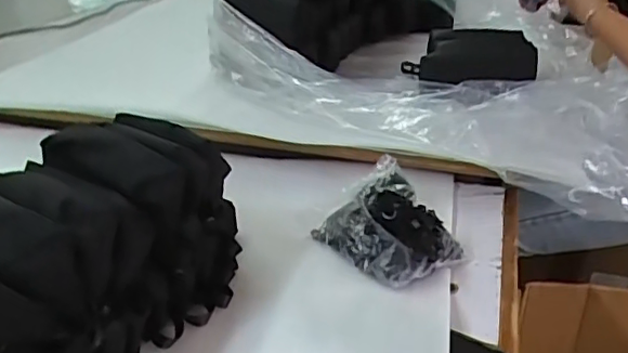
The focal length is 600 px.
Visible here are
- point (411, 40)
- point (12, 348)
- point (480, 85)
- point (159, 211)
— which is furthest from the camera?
point (411, 40)

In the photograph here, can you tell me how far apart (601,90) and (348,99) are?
35.4 cm

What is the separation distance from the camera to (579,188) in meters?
0.79

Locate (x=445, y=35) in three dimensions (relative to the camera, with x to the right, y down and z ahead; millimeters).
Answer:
(231, -248, 1058)

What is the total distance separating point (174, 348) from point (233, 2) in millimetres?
703

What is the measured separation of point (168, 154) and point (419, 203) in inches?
11.60

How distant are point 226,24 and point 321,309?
659 mm

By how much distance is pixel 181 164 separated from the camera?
589mm

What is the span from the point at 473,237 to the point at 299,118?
0.34m

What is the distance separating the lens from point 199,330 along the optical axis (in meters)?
0.60

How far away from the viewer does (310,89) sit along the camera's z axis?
3.109 ft

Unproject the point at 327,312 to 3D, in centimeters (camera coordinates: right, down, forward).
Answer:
(1.4, 13.8, 61.2)

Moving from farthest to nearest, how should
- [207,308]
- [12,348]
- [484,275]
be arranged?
1. [484,275]
2. [207,308]
3. [12,348]

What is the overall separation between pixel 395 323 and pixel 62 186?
0.35 metres

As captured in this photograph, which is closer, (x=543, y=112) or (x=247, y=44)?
(x=543, y=112)

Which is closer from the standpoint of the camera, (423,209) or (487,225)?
(423,209)

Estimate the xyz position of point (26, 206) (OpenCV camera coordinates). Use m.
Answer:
(-0.242, 0.025, 0.508)

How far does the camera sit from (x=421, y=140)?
820 mm

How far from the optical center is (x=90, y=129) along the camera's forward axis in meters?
0.62

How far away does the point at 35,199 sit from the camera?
0.52 m

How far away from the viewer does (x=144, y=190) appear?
0.57 m

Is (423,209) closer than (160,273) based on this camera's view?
No

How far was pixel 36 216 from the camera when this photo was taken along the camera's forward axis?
1.602 feet
